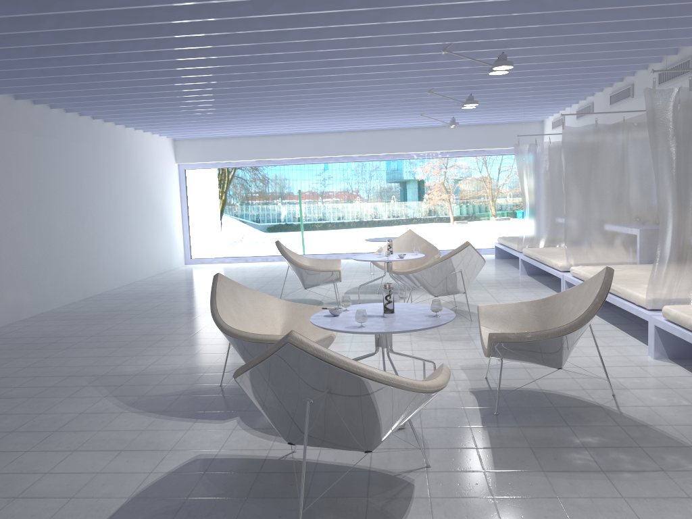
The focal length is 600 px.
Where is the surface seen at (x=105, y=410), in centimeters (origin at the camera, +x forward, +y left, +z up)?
(360, 144, -91)

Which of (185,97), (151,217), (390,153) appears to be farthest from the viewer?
(390,153)

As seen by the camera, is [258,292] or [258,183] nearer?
[258,292]

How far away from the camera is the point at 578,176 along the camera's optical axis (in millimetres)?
6258

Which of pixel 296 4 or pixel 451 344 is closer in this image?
pixel 296 4

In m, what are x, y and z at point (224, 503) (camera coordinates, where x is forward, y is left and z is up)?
(2.43, 0.49, -0.99)

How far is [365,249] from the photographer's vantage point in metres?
13.3

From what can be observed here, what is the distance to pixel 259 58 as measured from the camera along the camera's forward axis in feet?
17.9

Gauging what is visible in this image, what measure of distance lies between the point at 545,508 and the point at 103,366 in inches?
137

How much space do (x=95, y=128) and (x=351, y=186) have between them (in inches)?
235

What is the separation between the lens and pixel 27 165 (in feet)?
22.7

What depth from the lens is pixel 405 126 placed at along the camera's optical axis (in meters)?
10.9

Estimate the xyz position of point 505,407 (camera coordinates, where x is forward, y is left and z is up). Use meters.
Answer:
(3.38, -0.90, -0.83)

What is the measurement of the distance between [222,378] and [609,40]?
4.29 m

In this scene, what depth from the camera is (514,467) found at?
263cm

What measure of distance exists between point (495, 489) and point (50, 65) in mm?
5006

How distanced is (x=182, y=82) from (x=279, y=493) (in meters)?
4.89

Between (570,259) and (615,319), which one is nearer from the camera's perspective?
(615,319)

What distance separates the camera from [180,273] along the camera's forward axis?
34.7 ft

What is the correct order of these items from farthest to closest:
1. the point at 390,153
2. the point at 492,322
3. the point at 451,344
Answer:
1. the point at 390,153
2. the point at 451,344
3. the point at 492,322

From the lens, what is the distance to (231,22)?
440 cm

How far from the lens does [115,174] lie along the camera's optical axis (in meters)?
9.14

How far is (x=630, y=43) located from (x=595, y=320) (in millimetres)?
2568
